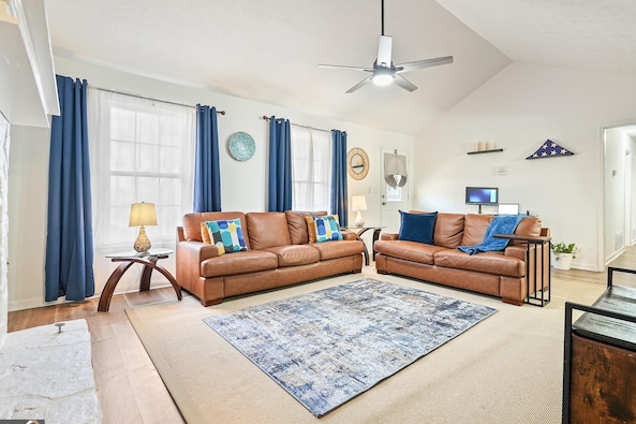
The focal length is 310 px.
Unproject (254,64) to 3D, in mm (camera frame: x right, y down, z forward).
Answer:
(-795, -1845, 3929)

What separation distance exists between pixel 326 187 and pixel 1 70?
440cm

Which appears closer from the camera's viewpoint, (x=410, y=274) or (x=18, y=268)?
(x=18, y=268)

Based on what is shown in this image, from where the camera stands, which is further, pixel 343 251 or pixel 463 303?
pixel 343 251

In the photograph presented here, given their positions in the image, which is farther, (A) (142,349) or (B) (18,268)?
(B) (18,268)

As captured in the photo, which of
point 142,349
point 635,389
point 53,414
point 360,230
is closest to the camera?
point 635,389

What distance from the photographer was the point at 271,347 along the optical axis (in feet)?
7.43

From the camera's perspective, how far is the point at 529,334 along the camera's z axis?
2482 mm

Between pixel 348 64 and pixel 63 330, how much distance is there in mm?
4173

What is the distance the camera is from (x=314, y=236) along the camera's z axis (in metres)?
4.49

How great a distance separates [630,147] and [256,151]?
26.2ft

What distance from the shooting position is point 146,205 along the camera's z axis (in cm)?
331

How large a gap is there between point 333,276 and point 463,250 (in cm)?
171

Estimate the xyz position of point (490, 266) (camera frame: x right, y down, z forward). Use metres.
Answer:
(1.85, 0.59, 3.33)

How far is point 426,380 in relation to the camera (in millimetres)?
1859

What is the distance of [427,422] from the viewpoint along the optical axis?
4.97 feet

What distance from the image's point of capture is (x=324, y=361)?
2.06 m

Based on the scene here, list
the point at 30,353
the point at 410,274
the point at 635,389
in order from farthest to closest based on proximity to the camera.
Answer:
the point at 410,274, the point at 30,353, the point at 635,389

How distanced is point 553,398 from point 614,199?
559 centimetres

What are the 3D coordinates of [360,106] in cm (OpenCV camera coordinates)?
(75, -184, 545)

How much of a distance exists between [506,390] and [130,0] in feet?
13.6

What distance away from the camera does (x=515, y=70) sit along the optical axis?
543 cm

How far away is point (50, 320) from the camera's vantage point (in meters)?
2.78
